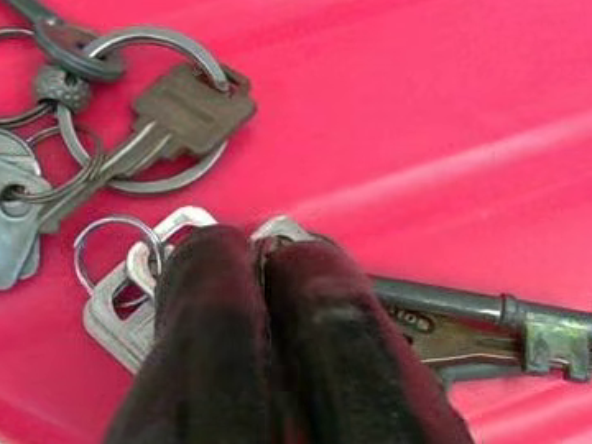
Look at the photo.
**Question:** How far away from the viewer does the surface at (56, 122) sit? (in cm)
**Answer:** 13 cm

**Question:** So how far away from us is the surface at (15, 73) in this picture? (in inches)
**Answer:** 5 in

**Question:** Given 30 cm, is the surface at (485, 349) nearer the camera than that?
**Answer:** Yep

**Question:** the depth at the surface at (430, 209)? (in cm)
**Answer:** 13 cm

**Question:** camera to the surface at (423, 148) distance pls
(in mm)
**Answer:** 136 mm

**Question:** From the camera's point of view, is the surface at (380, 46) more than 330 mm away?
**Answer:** Nope

